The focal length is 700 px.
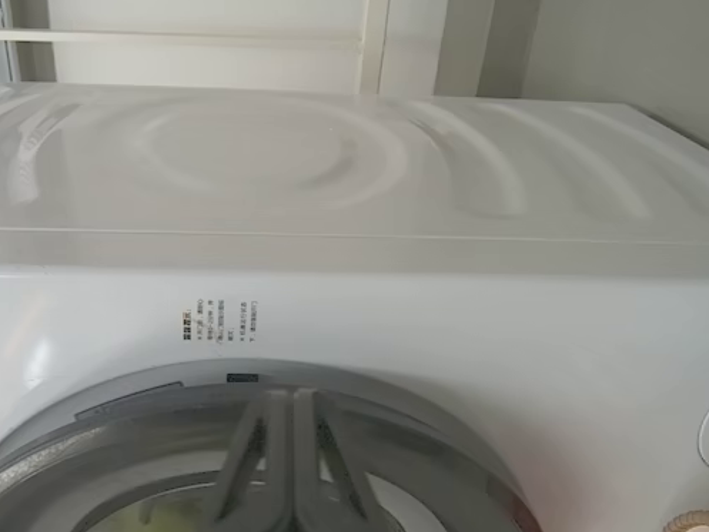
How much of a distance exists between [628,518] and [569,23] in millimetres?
663

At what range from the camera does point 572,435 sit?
43.6 cm

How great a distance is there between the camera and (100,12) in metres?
1.033

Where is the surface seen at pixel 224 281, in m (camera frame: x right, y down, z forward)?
(-0.068, 0.009, 0.363)

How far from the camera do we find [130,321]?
360mm

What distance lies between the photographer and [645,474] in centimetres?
45.9

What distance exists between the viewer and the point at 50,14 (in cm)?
102.0

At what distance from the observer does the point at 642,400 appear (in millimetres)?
430

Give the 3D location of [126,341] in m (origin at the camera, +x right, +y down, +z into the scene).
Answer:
(-0.122, 0.041, 0.363)

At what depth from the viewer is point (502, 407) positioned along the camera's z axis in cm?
41.8

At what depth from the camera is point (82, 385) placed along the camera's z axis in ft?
1.218

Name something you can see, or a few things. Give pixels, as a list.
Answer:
- door (13,527)
